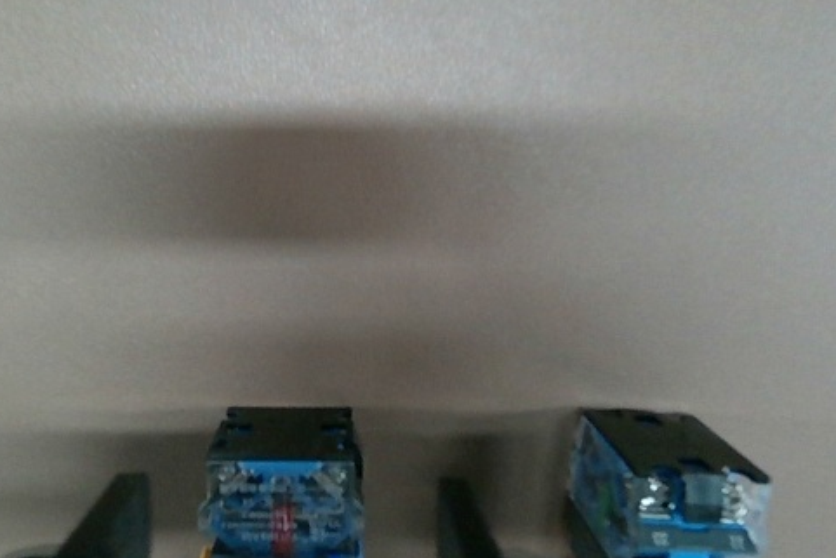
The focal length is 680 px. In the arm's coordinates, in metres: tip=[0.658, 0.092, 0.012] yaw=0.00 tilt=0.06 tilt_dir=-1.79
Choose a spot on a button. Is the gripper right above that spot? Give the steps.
Button: pixel (284, 513)
Where the gripper would land: (297, 508)
Error right in the image ≈ -0.001 m
Error up in the image ≈ 0.008 m
Image right, in the arm's axes = (cos(yaw), sin(yaw)) = (cos(0.00), sin(0.00)) = (1.000, 0.000)
Image up, in the arm's axes = (-sin(yaw), cos(yaw)) = (0.000, 1.000)
Move = error right · image right + error up · image up = -0.001 · (1.000, 0.000) + 0.008 · (0.000, 1.000) = (-0.001, 0.008) m
Target = tip + move = (0.658, 0.092) + (-0.001, 0.008) = (0.657, 0.100) m
Length of the move = √((-0.001)² + 0.008²) = 0.008 m
Lined up (within 0.02 m)? 0.008 < 0.02, so yes
